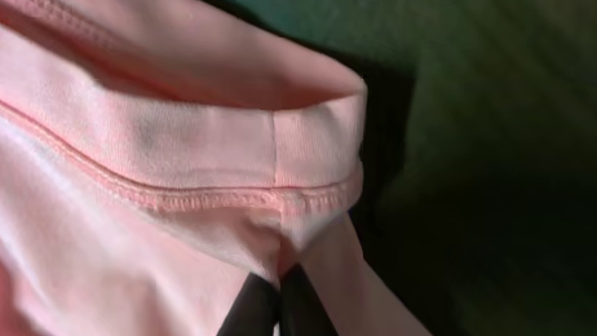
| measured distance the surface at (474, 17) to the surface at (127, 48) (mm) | 85 |
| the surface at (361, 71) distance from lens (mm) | 101 |
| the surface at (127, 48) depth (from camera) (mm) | 106 |
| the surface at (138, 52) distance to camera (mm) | 106 |
